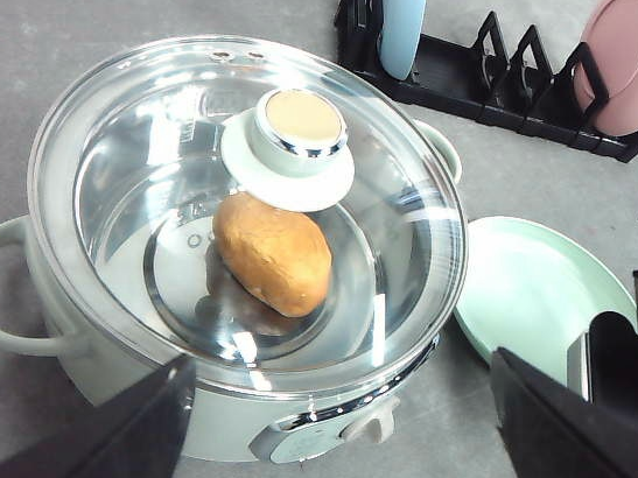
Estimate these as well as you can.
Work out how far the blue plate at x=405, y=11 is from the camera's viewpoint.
Roughly 48.7 cm from the viewpoint.
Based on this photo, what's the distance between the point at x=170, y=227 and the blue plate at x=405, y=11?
I'd say 29.3 cm.
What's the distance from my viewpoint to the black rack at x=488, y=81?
64.6 cm from the camera.
